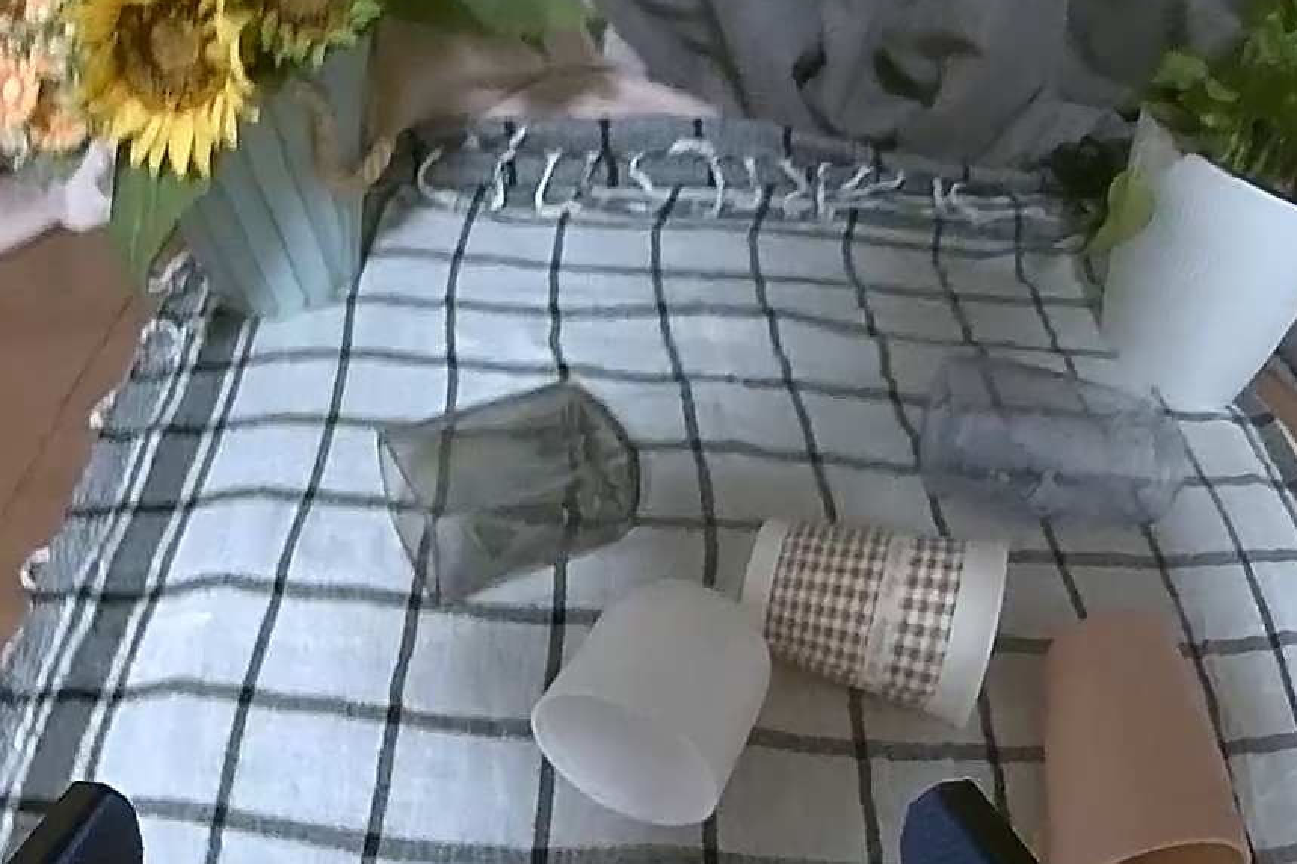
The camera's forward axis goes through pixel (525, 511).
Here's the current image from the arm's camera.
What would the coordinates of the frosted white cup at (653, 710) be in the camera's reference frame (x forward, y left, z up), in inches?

(10.8, -1.6, -2.2)

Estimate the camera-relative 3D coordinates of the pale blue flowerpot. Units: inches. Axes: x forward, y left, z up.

(18.8, 5.3, 6.2)

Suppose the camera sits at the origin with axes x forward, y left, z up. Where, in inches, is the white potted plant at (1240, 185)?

(13.3, -14.2, 6.7)

